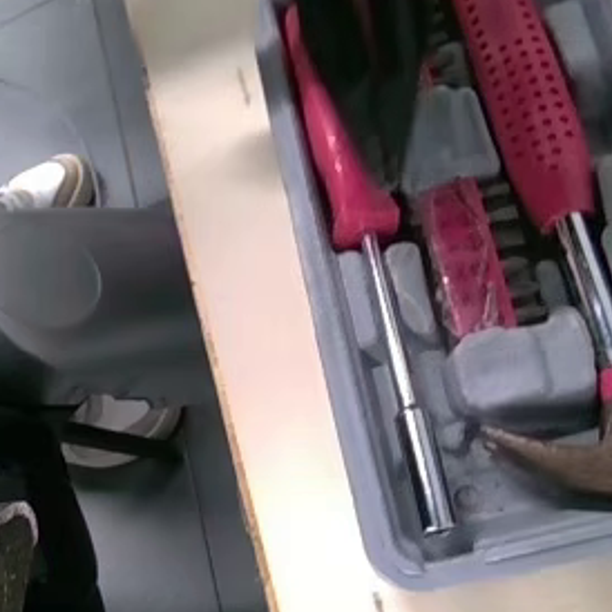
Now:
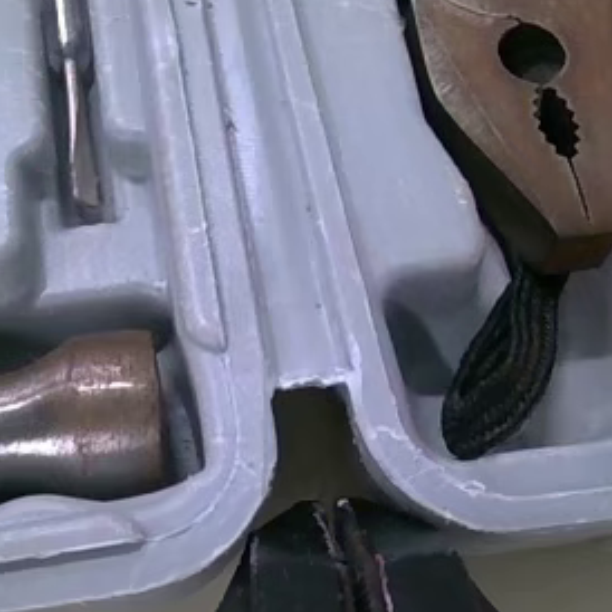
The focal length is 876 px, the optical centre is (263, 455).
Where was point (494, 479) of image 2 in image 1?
out of view
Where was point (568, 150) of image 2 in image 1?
out of view
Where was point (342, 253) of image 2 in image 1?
out of view
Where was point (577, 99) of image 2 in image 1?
out of view
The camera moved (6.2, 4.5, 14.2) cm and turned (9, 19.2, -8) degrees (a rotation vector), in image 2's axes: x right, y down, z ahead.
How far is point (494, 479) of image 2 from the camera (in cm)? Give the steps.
In image 1: out of view, so can't triangulate
Estimated depth ≈ 8.4 cm
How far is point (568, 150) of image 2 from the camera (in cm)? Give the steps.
In image 1: out of view, so can't triangulate
Estimated depth ≈ 10.3 cm
